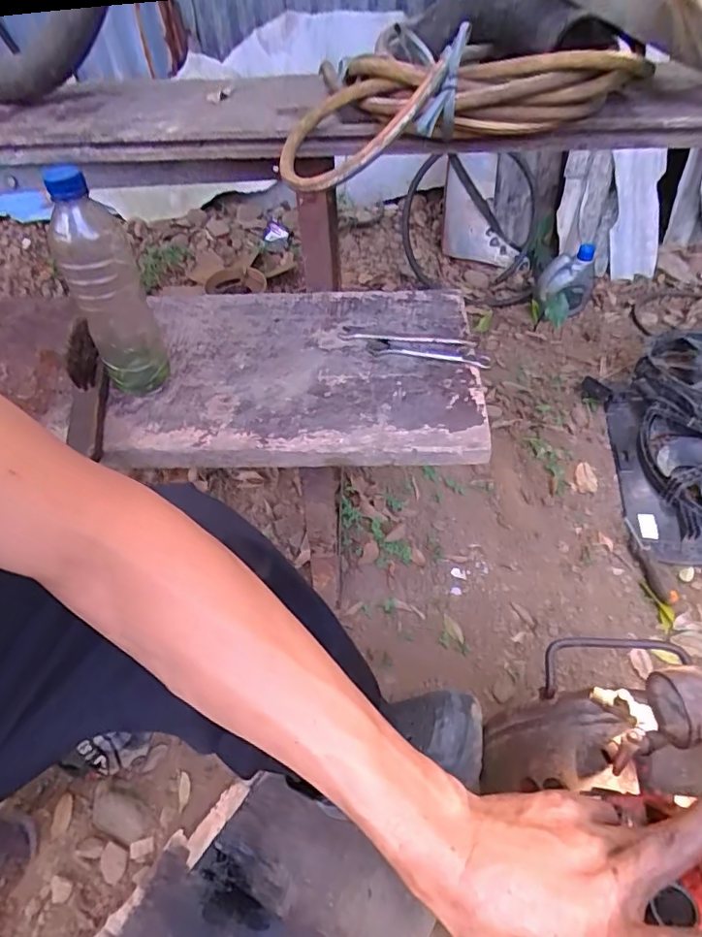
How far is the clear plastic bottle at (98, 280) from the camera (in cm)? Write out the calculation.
Opposite edges: (62, 165), (142, 396)
Actual size ~ 23.5 cm
Apparent size = sqrt((142 - 62)**2 + (396 - 165)**2) = 244 px
Focal length ~ 550 px
Depth = focal length * actual size / apparent size = 550 * 23.5 / 244 = 53.0 cm
